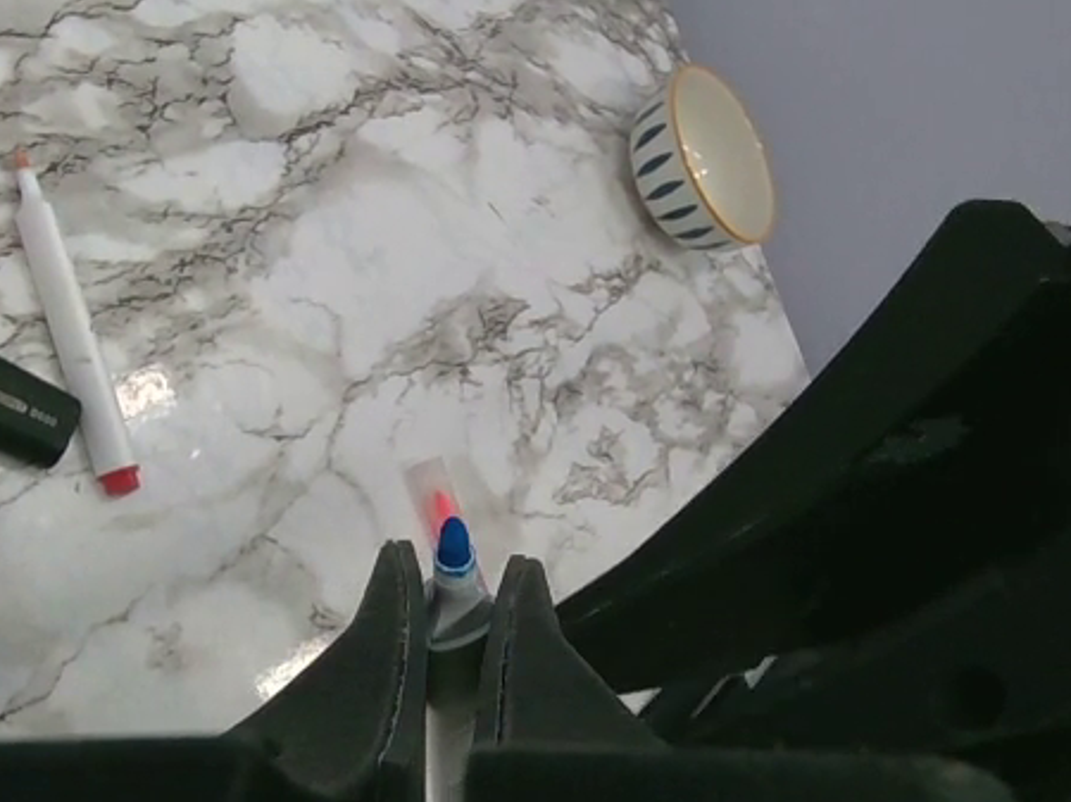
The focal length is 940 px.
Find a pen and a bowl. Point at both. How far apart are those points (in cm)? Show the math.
Pen: at (103, 424), depth ~ 28.6 cm
Bowl: at (693, 191), depth ~ 52.7 cm
Offset in the image plane ~ 26.8 cm
Depth offset = 52.7 - 28.6 = 24.1 cm
Straight-line distance = sqrt(offset in the image plane**2 + depth offset**2) = sqrt(26.8**2 + 24.1**2) = 36.0 cm
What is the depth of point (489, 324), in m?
0.45
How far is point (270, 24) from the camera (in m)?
0.39
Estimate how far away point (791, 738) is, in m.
0.14
